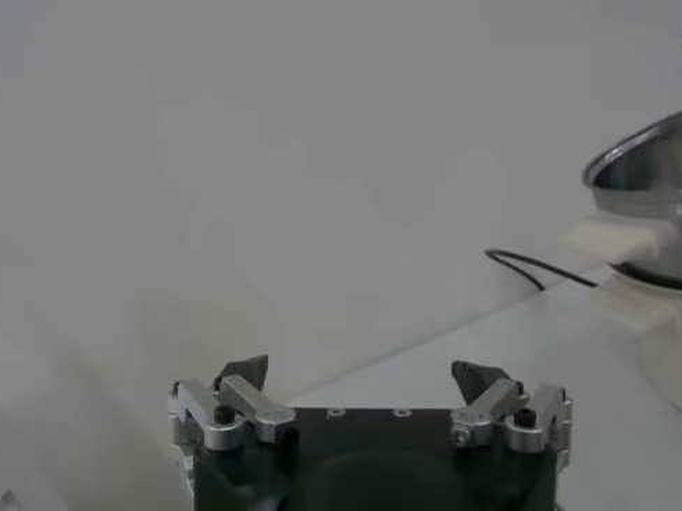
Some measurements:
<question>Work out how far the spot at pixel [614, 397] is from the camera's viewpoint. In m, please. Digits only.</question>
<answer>0.451</answer>
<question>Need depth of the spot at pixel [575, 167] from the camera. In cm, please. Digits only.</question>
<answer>65.1</answer>
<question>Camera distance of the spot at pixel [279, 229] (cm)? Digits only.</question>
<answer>61.2</answer>
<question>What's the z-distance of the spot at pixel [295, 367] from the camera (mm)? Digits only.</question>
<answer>660</answer>
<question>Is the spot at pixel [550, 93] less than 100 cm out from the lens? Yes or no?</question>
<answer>Yes</answer>
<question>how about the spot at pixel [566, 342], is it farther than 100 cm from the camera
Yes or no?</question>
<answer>No</answer>
